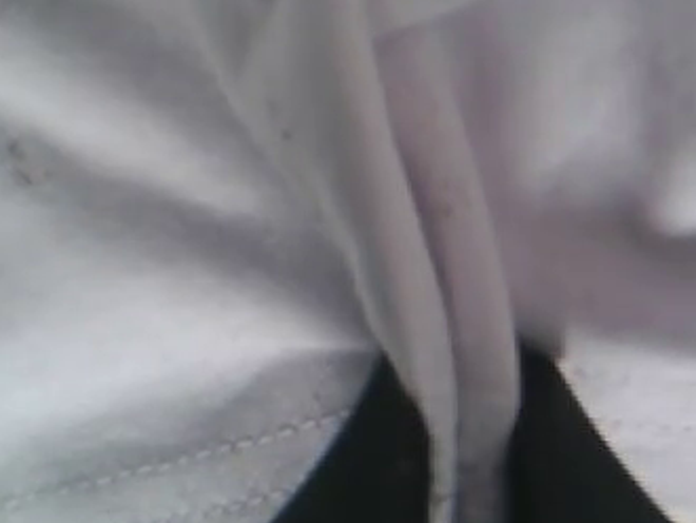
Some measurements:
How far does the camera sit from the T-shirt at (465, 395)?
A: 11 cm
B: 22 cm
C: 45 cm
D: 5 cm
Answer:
A
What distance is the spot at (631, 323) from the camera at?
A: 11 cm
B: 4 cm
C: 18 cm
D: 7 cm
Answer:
A
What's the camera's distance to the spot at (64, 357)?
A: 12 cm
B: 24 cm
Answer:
A
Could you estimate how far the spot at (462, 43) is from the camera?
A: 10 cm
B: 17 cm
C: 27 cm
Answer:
A
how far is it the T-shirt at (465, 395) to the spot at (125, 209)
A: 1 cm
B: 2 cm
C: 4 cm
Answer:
C
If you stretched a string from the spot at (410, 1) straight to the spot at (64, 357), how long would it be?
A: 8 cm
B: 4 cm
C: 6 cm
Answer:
C
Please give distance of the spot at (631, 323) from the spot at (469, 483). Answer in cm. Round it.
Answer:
3 cm.
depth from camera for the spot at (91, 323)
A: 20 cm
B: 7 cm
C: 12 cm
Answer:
C
